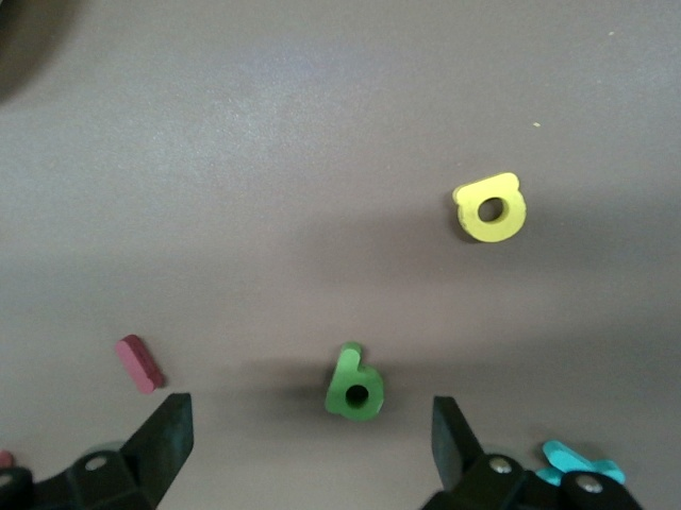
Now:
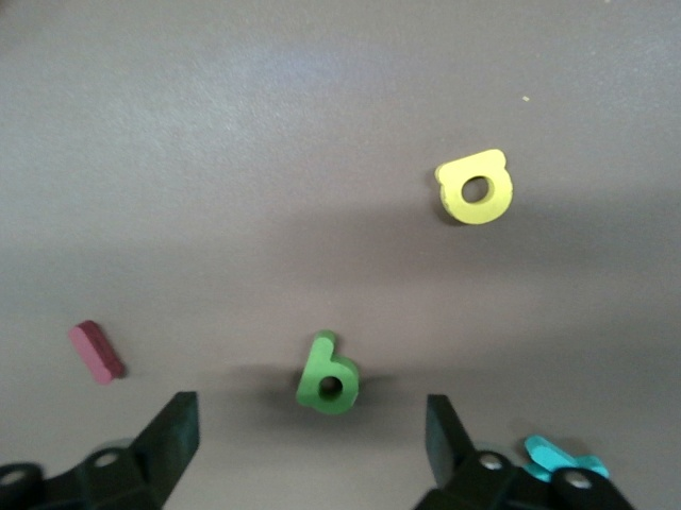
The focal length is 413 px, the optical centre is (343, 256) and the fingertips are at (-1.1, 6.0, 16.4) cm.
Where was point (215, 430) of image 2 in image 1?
[247, 436]
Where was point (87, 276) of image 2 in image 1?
[130, 293]
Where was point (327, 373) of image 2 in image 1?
[354, 382]
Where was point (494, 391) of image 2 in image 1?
[511, 397]
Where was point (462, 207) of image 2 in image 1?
[478, 226]
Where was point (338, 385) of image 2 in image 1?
[364, 393]
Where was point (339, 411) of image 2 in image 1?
[366, 418]
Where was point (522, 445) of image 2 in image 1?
[540, 450]
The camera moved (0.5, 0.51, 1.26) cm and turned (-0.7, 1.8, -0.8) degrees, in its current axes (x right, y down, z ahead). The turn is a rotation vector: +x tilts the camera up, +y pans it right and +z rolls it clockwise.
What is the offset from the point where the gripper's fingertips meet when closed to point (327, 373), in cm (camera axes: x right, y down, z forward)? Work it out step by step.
In image 1: (354, 382)
Lens distortion: small, but the shift is too small to rely on once the turn is undone
Depth ~ 16.9 cm
Right of the camera = (x - centre x) * depth / focal length = (327 - 343) * 16.9 / 413 = -0.7 cm
Down from the camera = (y - centre y) * depth / focal length = (373 - 256) * 16.9 / 413 = 4.8 cm
From the fingertips = (right, down, depth) - fingertips = (-0.7, 4.8, 16.9) - (-1.1, 6.0, 16.4) = (0.4, -1.2, 0.5) cm
Would the fingertips close on that exact spot? maybe
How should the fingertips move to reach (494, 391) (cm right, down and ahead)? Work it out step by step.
In image 1: (511, 397)
Lens distortion: small
Without the rotation = (511, 397) rotated by (0.7, -1.8, 0.8) degrees = (494, 392)
Shift in y = 392 - 391 = 1 px, too small to triangulate
Depth ~ 17.2 cm
Right of the camera = (x - centre x) * depth / focal length = (494 - 343) * 17.2 / 413 = 6.3 cm
Down from the camera = (y - centre y) * depth / focal length = (391 - 256) * 17.2 / 413 = 5.6 cm
From the fingertips = (right, down, depth) - fingertips = (6.3, 5.6, 17.2) - (-1.1, 6.0, 16.4) = (7.4, -0.4, 0.8) cm
Would the fingertips close on that exact spot? no
